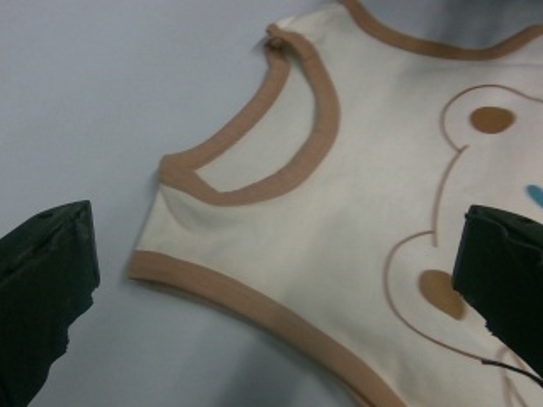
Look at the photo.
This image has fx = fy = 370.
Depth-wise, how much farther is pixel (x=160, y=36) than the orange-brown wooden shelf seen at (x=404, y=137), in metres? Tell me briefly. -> This photo doesn't show any orange-brown wooden shelf.
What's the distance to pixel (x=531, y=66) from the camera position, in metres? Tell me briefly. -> Looks like 0.238 metres.
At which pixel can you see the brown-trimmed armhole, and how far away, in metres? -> (x=255, y=160), 0.185 metres
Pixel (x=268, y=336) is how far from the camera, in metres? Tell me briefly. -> About 0.145 metres from the camera.
